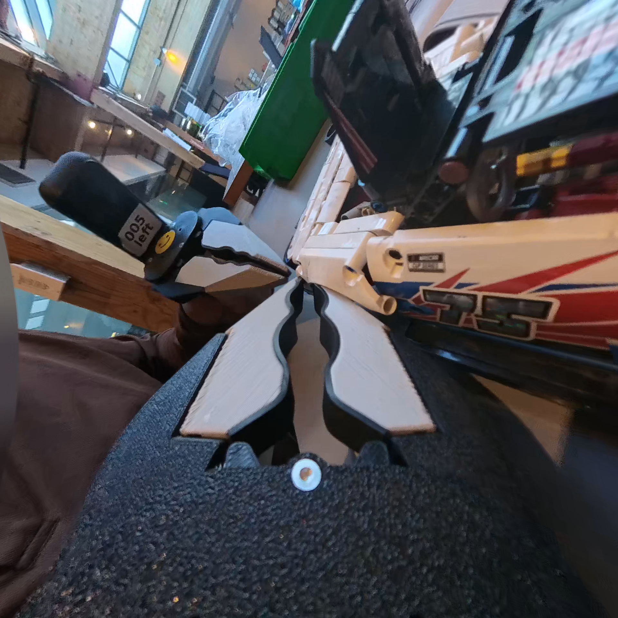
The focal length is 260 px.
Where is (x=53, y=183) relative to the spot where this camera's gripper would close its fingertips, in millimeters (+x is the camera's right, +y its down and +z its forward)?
(-168, -69, 19)

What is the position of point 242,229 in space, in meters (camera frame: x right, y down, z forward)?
(-0.051, -0.060, 0.197)

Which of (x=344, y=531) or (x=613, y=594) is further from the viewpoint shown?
(x=613, y=594)

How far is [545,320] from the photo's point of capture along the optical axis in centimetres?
6.4

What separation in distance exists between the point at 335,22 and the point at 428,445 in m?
0.594

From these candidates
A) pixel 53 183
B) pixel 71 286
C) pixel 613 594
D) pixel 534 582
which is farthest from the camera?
pixel 71 286

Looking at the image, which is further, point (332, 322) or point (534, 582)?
point (332, 322)

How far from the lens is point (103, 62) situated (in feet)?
12.677

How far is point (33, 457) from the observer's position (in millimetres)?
214

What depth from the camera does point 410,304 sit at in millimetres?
95

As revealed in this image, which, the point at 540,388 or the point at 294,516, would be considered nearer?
the point at 294,516

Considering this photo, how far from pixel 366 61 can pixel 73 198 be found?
0.206m

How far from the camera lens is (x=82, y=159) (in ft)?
0.583

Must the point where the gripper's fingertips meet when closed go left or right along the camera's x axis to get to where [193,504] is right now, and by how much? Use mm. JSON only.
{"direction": "left", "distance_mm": 21}

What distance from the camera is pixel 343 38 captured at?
0.071 meters

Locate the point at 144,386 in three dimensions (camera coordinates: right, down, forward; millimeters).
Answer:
(-206, 96, 324)

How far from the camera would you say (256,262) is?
0.178 metres

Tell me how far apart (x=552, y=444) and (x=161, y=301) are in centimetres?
98.4

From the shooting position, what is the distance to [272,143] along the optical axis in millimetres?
464

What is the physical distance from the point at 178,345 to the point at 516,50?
1.321ft

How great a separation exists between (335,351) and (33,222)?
108.6 centimetres

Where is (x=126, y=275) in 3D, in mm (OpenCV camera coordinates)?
(-576, -106, 818)

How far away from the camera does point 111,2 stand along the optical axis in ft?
11.599

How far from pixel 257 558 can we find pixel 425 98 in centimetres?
13.2

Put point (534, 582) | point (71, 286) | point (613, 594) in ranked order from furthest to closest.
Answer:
point (71, 286) > point (613, 594) > point (534, 582)

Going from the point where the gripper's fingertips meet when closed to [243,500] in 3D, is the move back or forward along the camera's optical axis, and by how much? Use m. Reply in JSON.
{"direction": "back", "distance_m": 0.105}

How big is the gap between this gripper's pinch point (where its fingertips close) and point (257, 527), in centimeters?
12.0
